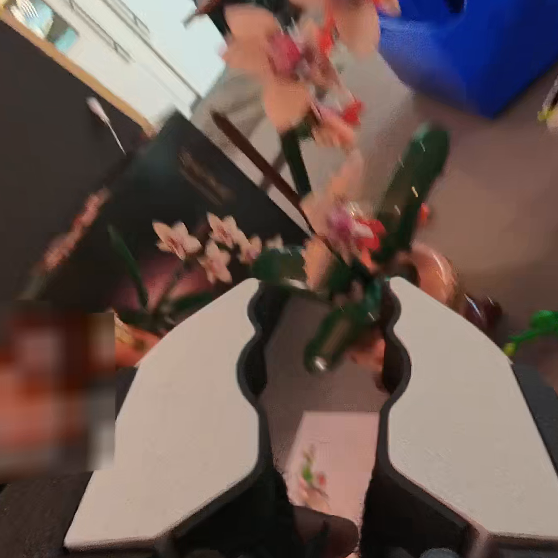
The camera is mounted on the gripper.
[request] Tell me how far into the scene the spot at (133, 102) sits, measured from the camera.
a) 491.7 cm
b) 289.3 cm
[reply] a
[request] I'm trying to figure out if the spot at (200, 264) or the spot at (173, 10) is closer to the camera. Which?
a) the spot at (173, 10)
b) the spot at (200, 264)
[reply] b
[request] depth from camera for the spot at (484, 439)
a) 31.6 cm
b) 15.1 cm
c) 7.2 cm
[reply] c
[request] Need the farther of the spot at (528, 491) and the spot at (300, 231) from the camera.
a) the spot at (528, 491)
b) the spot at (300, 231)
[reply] b
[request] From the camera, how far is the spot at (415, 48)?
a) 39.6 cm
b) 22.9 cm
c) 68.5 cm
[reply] a
